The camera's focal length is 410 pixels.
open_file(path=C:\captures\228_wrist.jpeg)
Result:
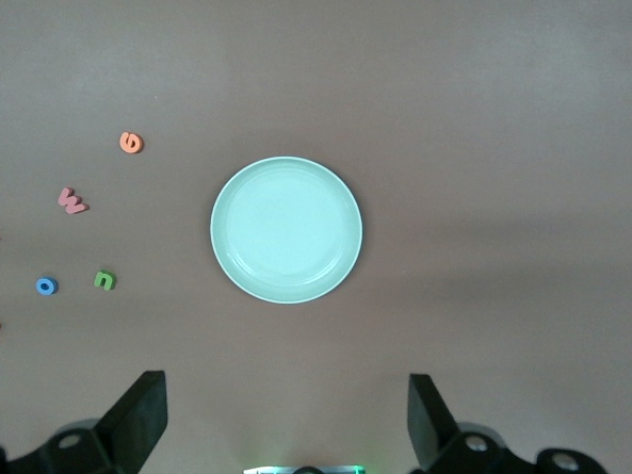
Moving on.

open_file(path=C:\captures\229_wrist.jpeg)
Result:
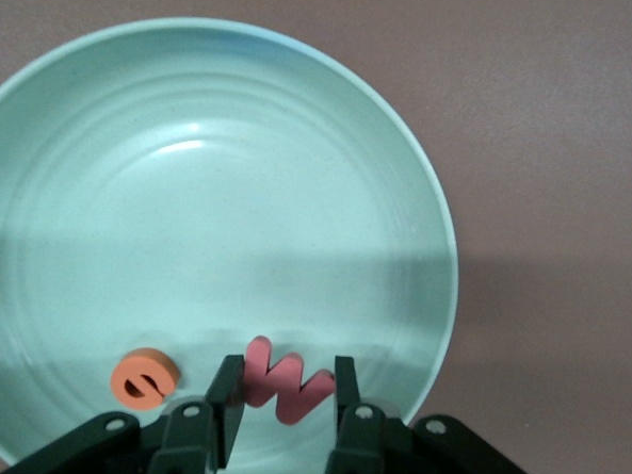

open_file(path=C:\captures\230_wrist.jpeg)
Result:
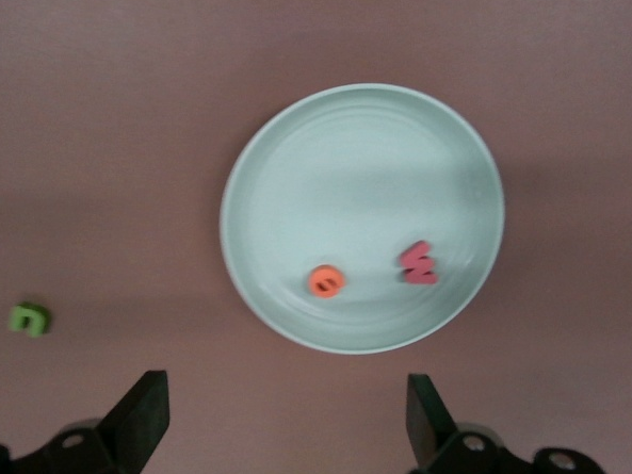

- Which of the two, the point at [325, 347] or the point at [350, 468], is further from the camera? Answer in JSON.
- {"estimate": "point at [350, 468]"}
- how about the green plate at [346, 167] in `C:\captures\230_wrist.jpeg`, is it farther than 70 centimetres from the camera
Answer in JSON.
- {"estimate": false}
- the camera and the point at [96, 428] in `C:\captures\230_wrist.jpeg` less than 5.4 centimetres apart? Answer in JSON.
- {"estimate": false}
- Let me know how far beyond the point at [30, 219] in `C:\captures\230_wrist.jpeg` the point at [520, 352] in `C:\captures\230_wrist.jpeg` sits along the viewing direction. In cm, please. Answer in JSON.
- {"estimate_cm": 5.3}
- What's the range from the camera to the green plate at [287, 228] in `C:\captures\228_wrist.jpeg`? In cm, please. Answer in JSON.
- {"estimate_cm": 56.1}
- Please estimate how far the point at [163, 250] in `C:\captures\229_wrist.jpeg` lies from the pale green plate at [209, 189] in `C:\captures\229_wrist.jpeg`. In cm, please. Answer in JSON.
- {"estimate_cm": 3.3}
